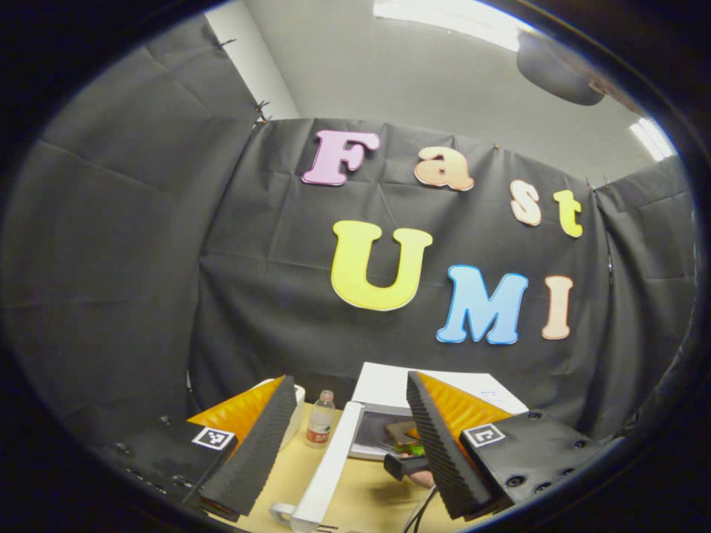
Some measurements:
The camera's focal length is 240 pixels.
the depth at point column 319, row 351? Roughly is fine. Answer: 30 in
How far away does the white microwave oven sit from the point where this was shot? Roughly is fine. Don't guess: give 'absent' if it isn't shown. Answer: 20 in
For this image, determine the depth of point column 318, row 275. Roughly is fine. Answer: 32 in
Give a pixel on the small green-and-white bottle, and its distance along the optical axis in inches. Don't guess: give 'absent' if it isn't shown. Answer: absent
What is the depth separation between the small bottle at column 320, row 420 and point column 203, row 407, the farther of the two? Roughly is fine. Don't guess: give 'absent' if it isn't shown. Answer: 11 in
